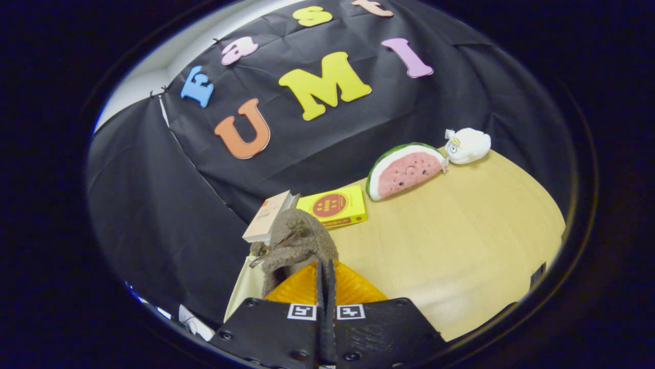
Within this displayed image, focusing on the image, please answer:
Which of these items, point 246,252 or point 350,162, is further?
point 246,252

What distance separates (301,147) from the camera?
78.7 centimetres

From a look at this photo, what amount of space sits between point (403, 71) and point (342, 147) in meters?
0.555

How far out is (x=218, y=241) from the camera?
2.705 ft

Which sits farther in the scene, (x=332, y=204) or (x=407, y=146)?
(x=332, y=204)

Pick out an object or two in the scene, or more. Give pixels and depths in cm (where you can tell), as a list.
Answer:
- yellow box (333, 206): 56.6 cm
- shoe (299, 240)

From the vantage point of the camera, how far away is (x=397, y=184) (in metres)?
0.519

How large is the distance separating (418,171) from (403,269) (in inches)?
13.94

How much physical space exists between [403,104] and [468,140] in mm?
373

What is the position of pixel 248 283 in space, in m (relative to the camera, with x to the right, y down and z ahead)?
(-0.216, 0.283, 0.311)

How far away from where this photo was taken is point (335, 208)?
55.9 cm

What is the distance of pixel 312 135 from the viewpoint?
0.751 meters

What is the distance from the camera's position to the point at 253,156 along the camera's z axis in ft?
2.688

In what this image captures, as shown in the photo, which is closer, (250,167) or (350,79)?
(350,79)

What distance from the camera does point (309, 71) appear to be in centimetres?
56.6

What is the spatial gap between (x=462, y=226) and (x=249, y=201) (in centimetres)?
110.9

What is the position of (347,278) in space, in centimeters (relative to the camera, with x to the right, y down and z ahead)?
(1.2, 8.0, 10.6)

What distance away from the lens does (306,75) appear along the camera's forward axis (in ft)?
1.891
